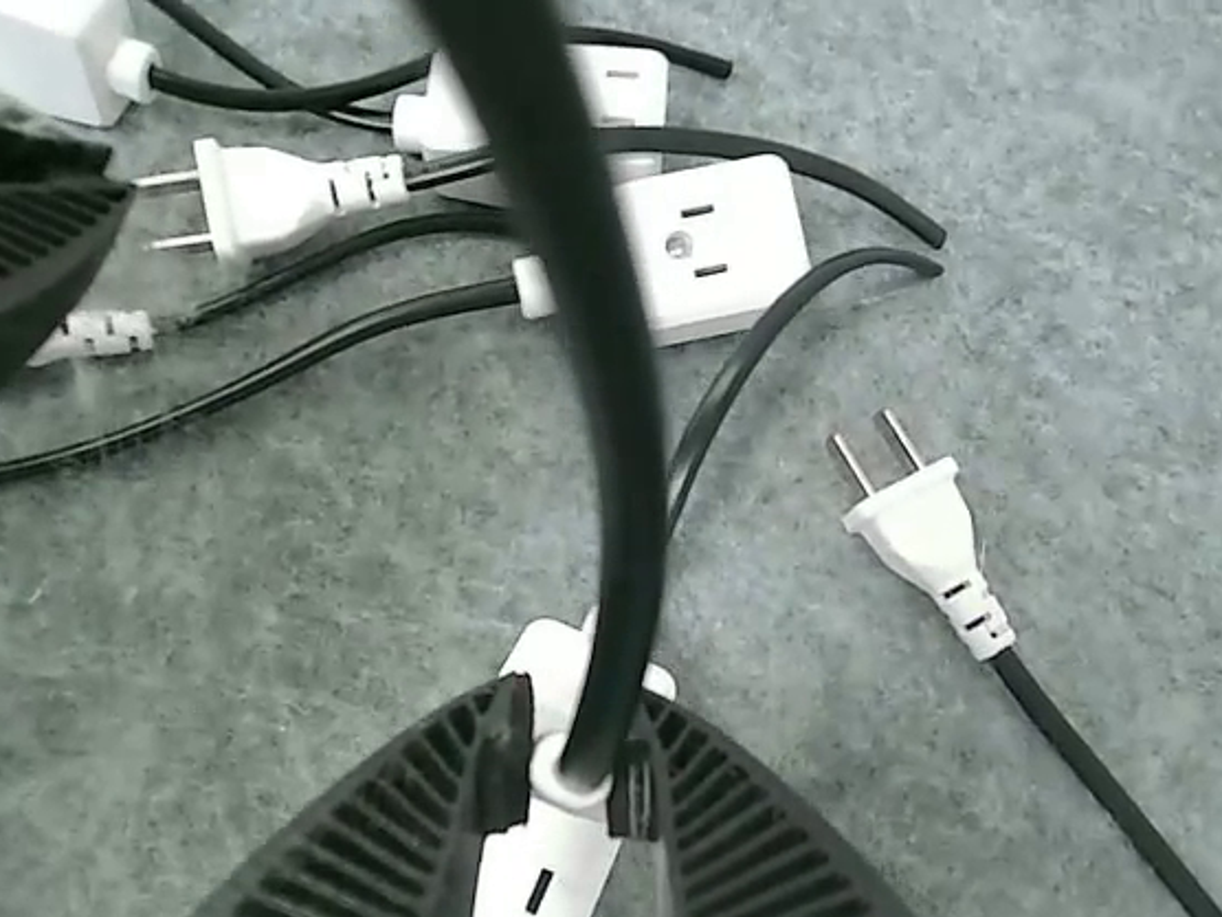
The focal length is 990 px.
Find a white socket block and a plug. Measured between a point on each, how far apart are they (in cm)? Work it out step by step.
White socket block: pixel (717, 247), depth ≈ 19.4 cm
Plug: pixel (917, 526), depth ≈ 19.7 cm
Offset in the image plane ≈ 6.7 cm
Depth offset = 19.7 - 19.4 = 0.3 cm
Straight-line distance = sqrt(offset in the image plane^2 + depth offset^2) = sqrt(6.7^2 + 0.3^2) = 6.7 cm
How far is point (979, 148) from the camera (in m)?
0.244
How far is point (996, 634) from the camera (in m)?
0.199
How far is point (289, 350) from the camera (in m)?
0.200
